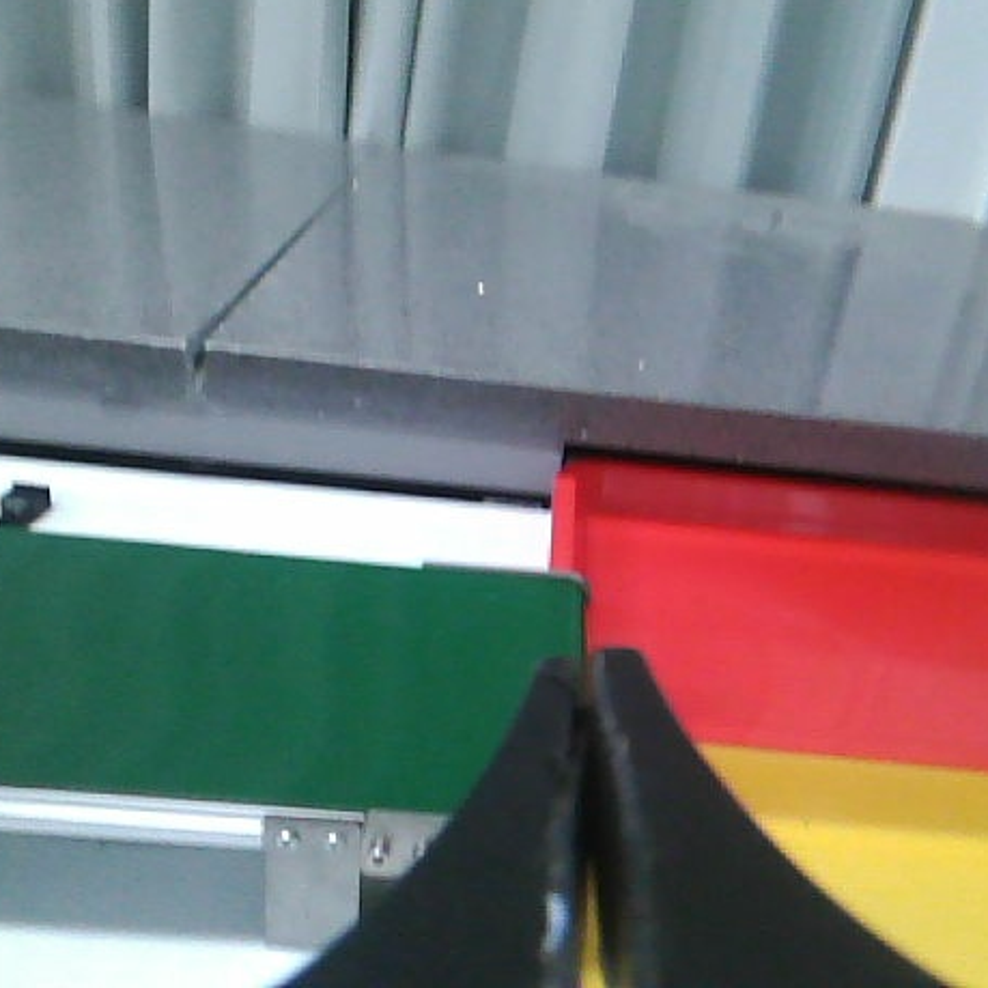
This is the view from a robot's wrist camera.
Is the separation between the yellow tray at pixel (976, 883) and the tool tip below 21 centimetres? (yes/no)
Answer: no
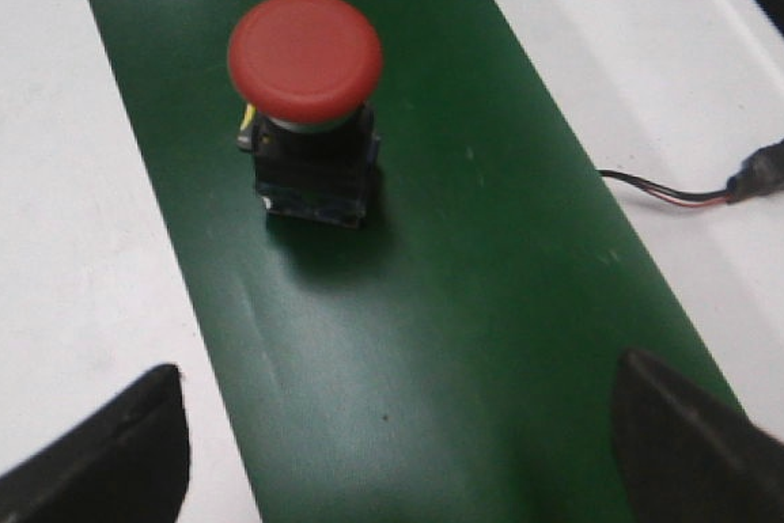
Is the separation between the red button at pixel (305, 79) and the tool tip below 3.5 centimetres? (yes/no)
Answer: no
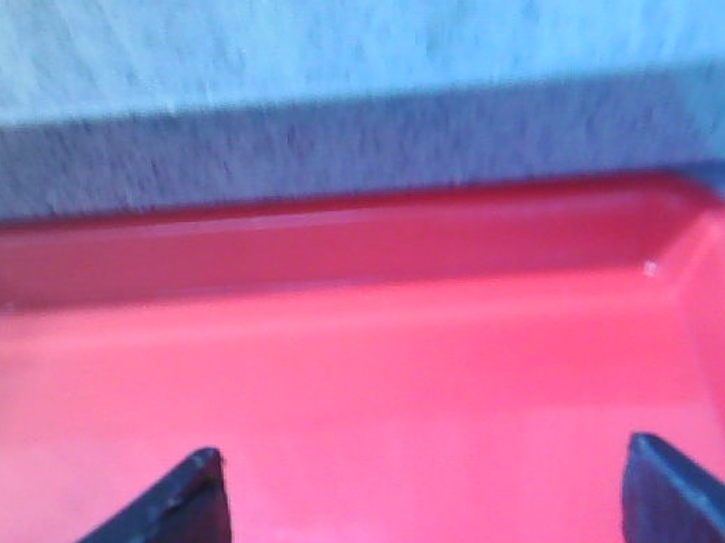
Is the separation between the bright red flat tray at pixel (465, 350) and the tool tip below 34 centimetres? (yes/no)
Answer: yes
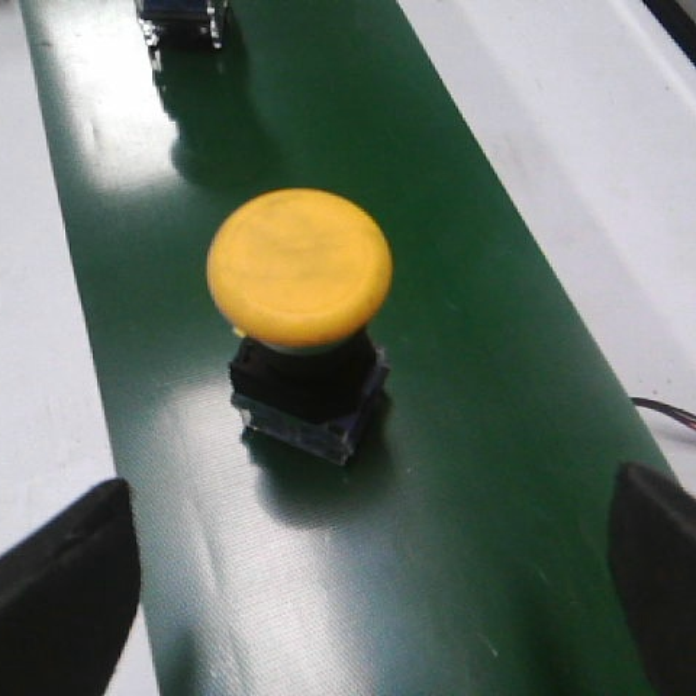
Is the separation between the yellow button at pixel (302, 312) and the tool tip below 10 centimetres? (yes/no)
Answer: yes
